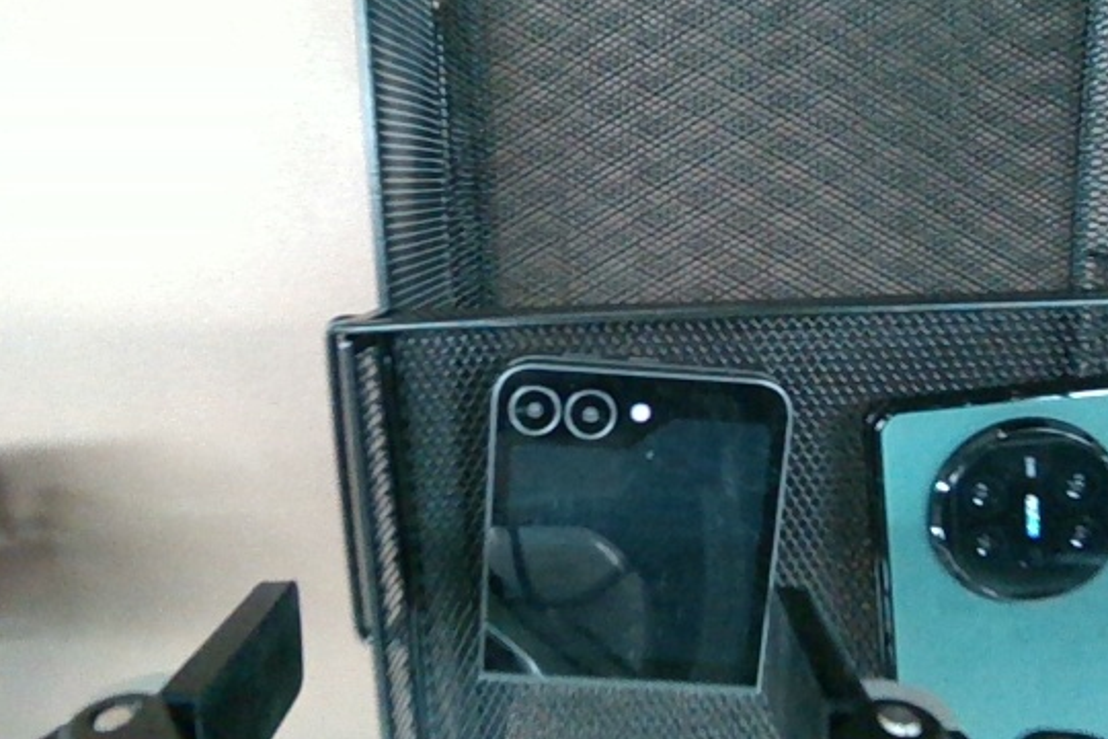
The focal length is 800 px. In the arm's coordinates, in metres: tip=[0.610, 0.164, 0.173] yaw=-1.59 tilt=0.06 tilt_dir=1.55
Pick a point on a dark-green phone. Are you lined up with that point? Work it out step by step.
Dark-green phone: pixel (1031, 579)
Spot straight below the gripper: (557, 538)
Gap right in the image ~ 0.117 m
Gap up in the image ~ -0.010 m
Image right, in the arm's axes = (cos(yaw), sin(yaw)) = (cos(-1.59), sin(-1.59)) = (-0.019, -1.000)
Image up, in the arm's axes = (-sin(yaw), cos(yaw)) = (1.000, -0.019)
Move = gap right * image right + gap up * image up = 0.117 * (-0.019, -1.000) + (-0.010) * (1.000, -0.019) = (-0.012, -0.117) m
Target = tip + move = (0.610, 0.164) + (-0.012, -0.117) = (0.598, 0.047) m
Distance to move = sqrt((-0.012)**2 + (-0.117)**2) = 0.118 m
Lined up (within 0.02 m)? 0.118 >= 0.02, so no
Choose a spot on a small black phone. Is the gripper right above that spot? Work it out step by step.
Small black phone: pixel (641, 532)
Spot straight below the gripper: (557, 538)
Gap right in the image ~ 0.021 m
Gap up in the image ~ 0.001 m
Image right, in the arm's axes = (cos(yaw), sin(yaw)) = (cos(-1.59), sin(-1.59)) = (-0.019, -1.000)
Image up, in the arm's axes = (-sin(yaw), cos(yaw)) = (1.000, -0.019)
Move = gap right * image right + gap up * image up = 0.021 * (-0.019, -1.000) + 0.001 * (1.000, -0.019) = (0.001, -0.021) m
Target = tip + move = (0.610, 0.164) + (0.001, -0.021) = (0.611, 0.143) m
Distance to move = sqrt(0.001**2 + (-0.021)**2) = 0.021 m
Lined up (within 0.02 m)? 0.021 >= 0.02, so no
